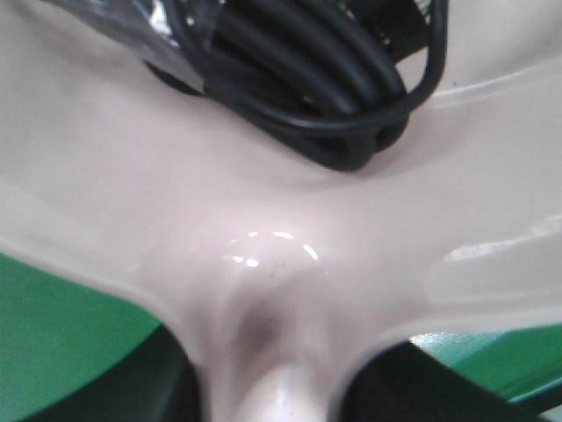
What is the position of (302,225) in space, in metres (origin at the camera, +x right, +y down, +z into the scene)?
(0.009, 0.009, 0.118)

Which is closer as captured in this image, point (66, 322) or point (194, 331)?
point (194, 331)

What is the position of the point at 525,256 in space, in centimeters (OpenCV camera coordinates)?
(5.4, 1.4, 9.2)

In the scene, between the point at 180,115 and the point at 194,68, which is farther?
the point at 180,115

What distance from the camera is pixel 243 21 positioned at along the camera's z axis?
98 mm

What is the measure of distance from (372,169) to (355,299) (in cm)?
4.4

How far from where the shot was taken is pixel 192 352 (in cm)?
8.4

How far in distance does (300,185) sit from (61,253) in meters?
0.066

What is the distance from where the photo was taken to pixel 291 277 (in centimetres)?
11.0

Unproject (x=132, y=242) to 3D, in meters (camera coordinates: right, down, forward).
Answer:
(-0.033, 0.012, 0.106)

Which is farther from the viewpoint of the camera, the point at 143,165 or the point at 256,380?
the point at 143,165

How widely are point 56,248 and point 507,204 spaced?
0.357 feet

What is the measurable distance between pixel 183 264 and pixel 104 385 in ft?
0.130

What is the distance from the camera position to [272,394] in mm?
85

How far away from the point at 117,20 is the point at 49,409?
77 mm

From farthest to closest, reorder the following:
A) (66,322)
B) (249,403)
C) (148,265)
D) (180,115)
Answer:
(66,322) → (180,115) → (148,265) → (249,403)

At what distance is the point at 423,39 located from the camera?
104mm

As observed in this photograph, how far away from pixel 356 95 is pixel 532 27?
0.067 metres

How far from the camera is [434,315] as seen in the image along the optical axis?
8.6cm

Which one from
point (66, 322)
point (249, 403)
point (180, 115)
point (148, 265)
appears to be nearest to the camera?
point (249, 403)

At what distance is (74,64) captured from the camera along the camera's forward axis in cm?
12.5

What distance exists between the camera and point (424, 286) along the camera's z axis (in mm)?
95

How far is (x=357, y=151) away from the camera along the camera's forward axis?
111mm
